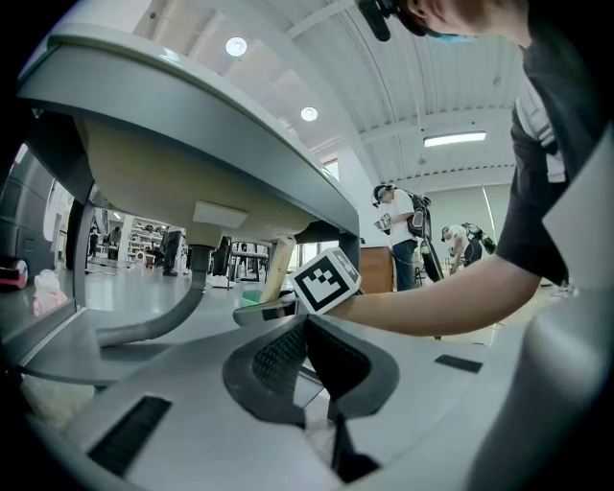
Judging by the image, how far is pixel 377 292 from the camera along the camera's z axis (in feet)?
3.154

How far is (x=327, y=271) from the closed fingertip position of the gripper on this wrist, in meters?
0.073

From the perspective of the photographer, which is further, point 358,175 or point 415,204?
point 358,175

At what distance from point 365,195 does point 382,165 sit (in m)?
1.135

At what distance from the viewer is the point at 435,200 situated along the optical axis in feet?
9.546

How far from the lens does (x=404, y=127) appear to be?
5.312 ft

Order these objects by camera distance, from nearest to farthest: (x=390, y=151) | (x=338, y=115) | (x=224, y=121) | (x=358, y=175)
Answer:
(x=224, y=121)
(x=338, y=115)
(x=390, y=151)
(x=358, y=175)

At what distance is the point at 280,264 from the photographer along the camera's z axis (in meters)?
0.240

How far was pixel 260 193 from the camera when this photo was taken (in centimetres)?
20.7

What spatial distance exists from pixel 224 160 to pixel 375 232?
13.298 ft

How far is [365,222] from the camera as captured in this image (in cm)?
384.6

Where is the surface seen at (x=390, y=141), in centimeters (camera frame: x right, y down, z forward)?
(161.4, -194.8, 214.1)

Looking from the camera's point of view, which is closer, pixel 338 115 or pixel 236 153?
pixel 236 153

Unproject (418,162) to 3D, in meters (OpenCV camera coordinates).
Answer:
(2.187, -1.587, 2.136)

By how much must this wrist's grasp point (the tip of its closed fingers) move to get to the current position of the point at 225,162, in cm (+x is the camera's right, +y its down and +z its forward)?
(-8.7, -13.6, 1.2)

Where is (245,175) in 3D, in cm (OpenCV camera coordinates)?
(-6.6, -7.6, 14.4)

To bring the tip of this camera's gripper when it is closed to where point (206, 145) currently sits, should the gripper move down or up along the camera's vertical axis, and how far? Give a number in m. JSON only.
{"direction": "up", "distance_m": 0.147}

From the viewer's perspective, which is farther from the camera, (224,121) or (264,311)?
(264,311)

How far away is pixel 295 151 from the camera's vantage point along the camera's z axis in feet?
0.666

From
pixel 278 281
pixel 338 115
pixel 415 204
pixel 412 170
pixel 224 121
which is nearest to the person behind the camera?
pixel 224 121

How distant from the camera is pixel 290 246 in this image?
24.6 cm

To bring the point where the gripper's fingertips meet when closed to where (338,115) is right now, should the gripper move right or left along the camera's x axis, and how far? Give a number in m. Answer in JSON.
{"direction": "right", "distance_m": 0.450}

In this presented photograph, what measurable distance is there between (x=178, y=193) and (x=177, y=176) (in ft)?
0.112

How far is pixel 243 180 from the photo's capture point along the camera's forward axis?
0.564ft

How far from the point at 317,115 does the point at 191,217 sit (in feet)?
18.047

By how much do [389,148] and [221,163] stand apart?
131.93 inches

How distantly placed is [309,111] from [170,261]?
16.883 ft
